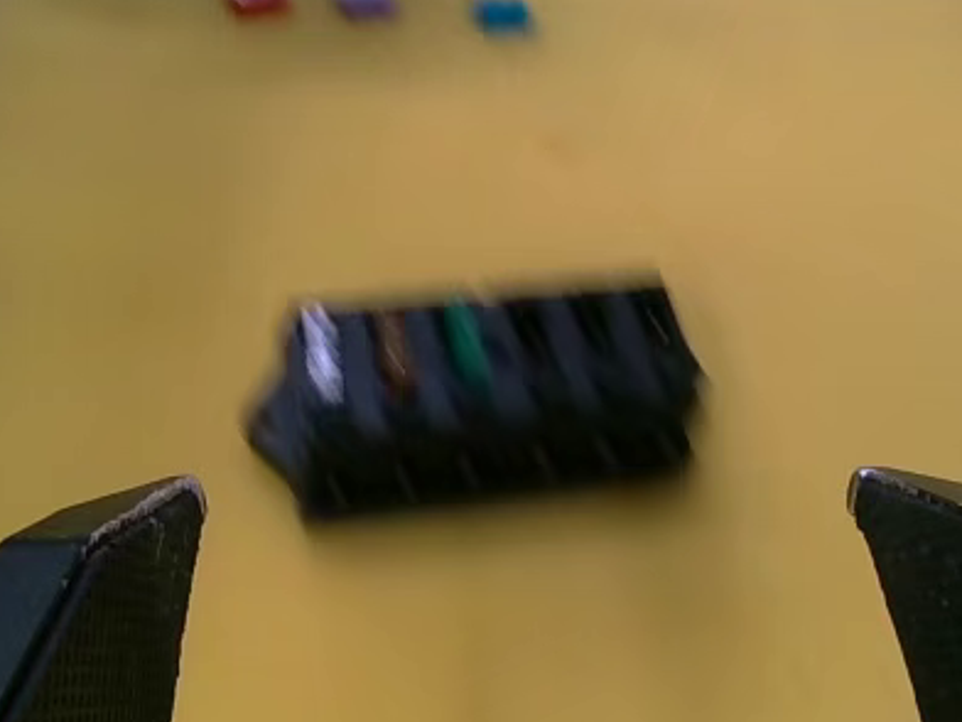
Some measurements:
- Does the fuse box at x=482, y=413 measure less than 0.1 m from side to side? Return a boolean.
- True
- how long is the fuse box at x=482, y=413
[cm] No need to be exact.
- 10 cm
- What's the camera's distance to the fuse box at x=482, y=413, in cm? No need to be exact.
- 20 cm
